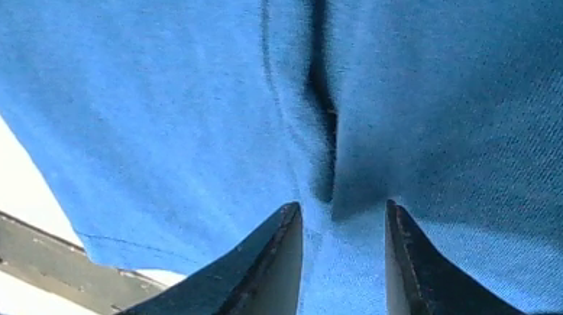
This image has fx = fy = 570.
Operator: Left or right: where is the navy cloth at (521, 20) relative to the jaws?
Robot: right
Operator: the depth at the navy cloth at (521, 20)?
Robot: around 9.5 cm
